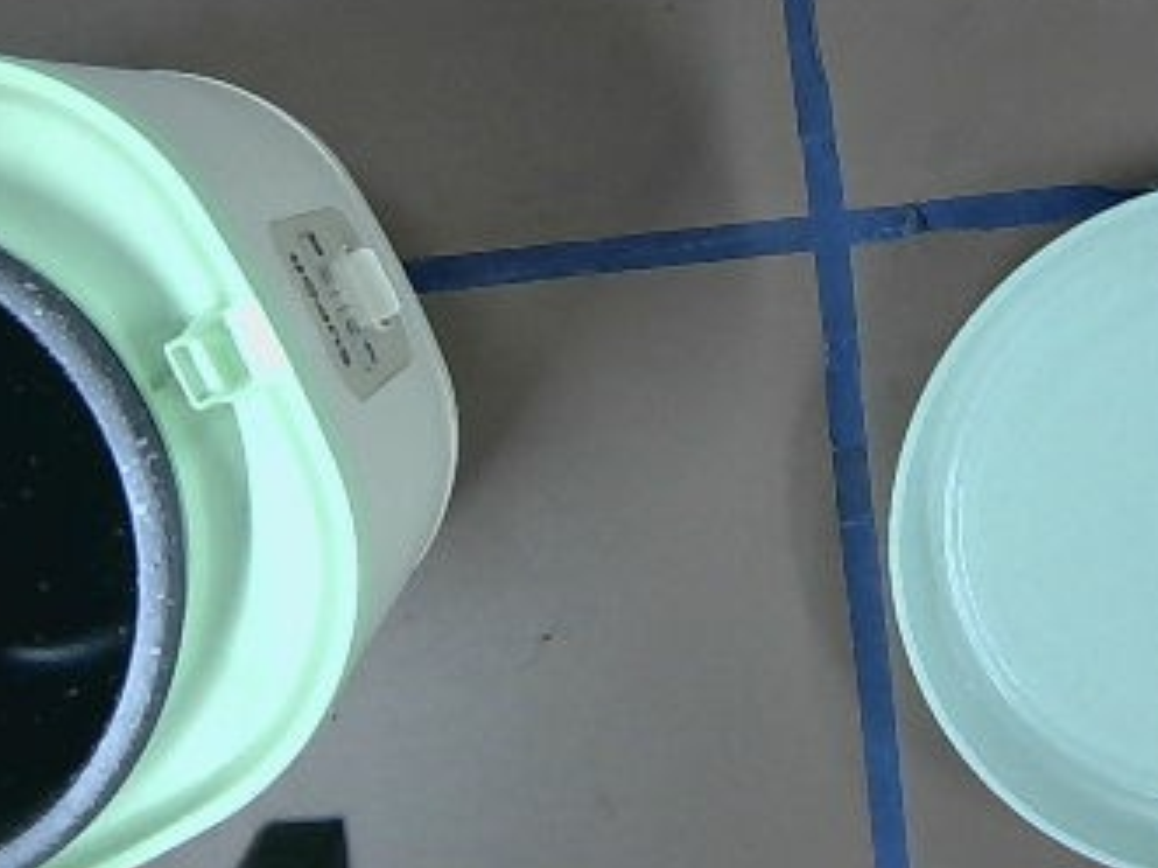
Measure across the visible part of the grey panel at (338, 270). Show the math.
True size ≈ 4.4 cm
Edges: (309, 210), (391, 381)
Apparent size = √((391 - 309)² + (381 - 210)²) = 190 px
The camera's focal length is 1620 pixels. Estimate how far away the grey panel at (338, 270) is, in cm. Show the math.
Depth = focal length × true size / apparent size = 1620 × 4.4 / 190 = 37.5 cm
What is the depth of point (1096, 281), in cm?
44.3
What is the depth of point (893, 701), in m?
0.47
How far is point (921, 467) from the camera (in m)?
0.44
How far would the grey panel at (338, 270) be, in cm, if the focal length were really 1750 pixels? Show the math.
Depth = focal length × true size / apparent size = 1750 × 4.4 / 190 = 40.5 cm
